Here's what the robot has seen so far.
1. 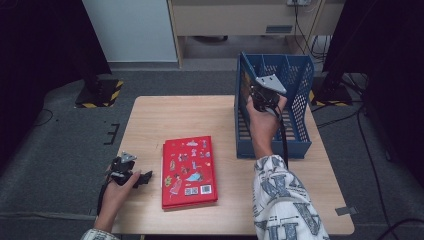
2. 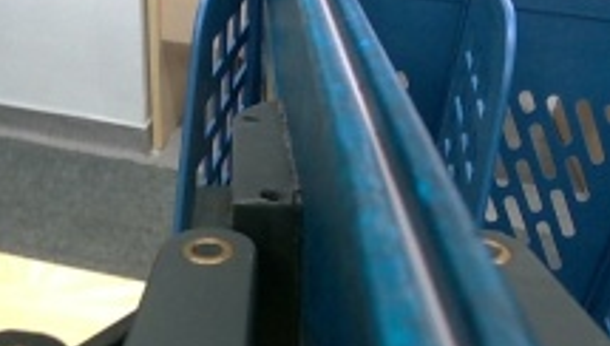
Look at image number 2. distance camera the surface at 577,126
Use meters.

The range from the camera to the surface at 577,126 is 0.25 m.

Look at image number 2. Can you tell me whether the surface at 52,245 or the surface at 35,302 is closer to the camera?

Comparing the surface at 52,245 and the surface at 35,302, the smaller distance from the camera belongs to the surface at 35,302.

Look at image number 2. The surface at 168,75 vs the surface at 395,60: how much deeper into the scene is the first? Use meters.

The depth gap between the surface at 395,60 and the farther surface at 168,75 is 1.30 m.

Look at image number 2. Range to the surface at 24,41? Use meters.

In camera coordinates, the surface at 24,41 has a depth of 1.48 m.

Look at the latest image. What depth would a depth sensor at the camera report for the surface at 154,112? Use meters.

The depth of the surface at 154,112 is 1.56 m.

